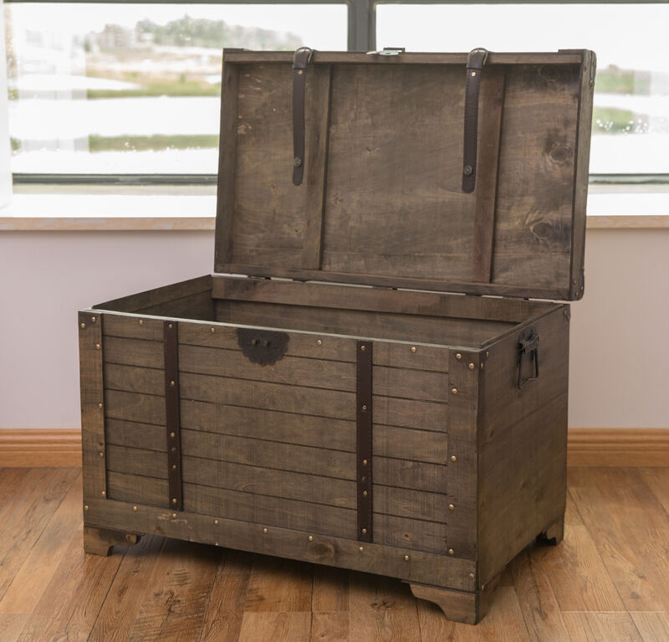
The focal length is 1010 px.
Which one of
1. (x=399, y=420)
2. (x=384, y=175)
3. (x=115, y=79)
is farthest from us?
(x=115, y=79)

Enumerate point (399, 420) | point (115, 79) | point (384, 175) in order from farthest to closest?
1. point (115, 79)
2. point (384, 175)
3. point (399, 420)

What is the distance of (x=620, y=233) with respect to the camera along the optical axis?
283 cm

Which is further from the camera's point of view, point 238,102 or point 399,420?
point 238,102

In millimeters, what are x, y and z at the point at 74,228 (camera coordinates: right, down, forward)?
(-735, -260, 2846)

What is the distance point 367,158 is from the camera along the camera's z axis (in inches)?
97.7

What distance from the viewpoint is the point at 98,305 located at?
230 cm

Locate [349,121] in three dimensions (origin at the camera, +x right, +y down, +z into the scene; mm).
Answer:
(38, -491, 2486)

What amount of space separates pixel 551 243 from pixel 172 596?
1.15 metres

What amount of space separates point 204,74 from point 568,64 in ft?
4.32

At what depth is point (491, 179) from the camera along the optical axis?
2.35 m

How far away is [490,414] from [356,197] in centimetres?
75

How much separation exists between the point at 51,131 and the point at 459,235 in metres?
1.47

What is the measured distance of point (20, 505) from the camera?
8.87 feet

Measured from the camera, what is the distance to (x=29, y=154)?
320 cm

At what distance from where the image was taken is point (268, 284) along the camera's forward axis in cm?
263

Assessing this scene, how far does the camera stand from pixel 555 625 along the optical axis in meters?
2.06

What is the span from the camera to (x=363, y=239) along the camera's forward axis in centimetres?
252

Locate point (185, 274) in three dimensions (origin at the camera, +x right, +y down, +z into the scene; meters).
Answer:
(-0.43, -0.13, 2.91)

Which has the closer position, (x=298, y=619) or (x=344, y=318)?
(x=298, y=619)

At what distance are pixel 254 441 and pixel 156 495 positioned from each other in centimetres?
29

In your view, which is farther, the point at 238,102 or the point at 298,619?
the point at 238,102

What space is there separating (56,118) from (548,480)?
1896 millimetres
